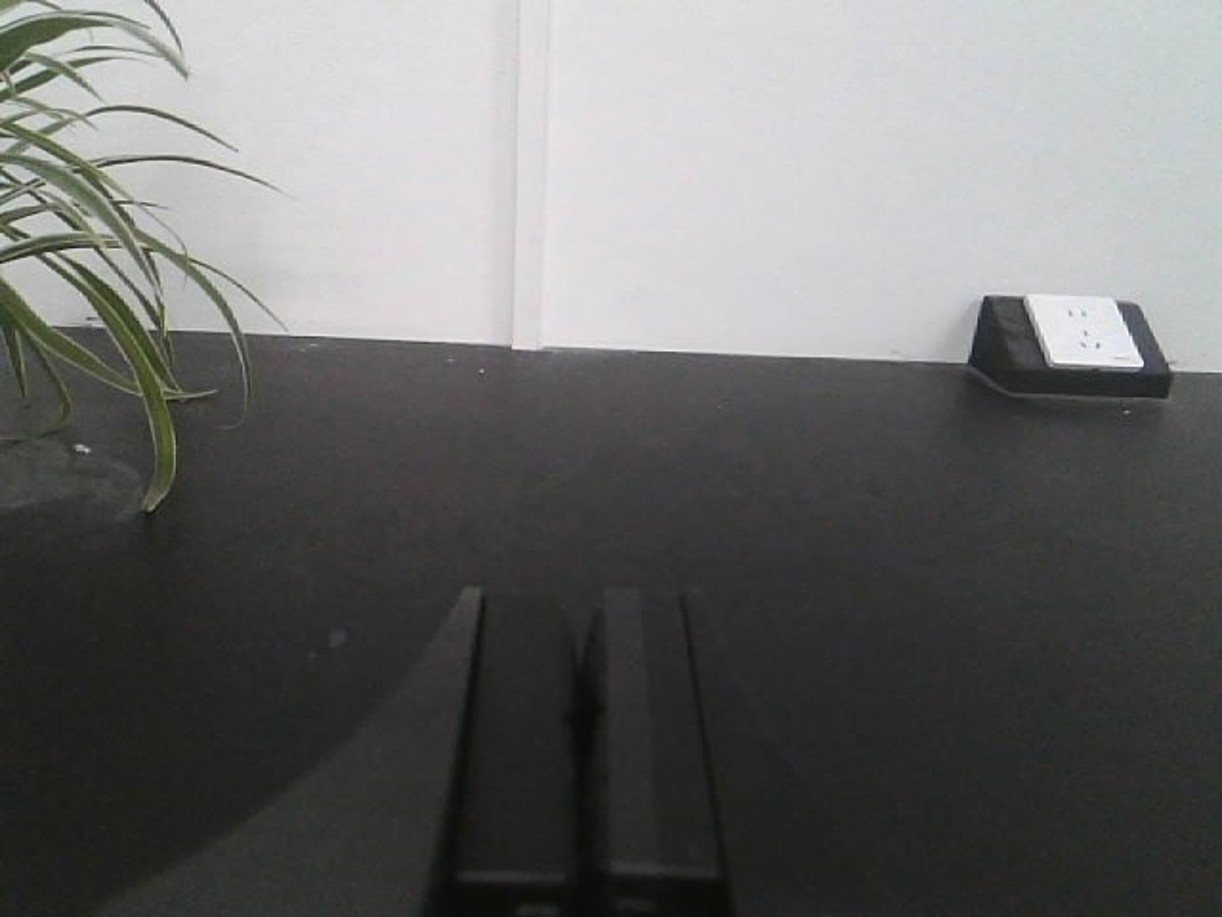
**Width of the wall socket near (1083, 333) please. Report lengths in cm. Format: JSON**
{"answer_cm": 8.9}

**How far into the scene is the wall socket near (1083, 333), counting from the camera, in cm? Format: JSON**
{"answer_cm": 85.9}

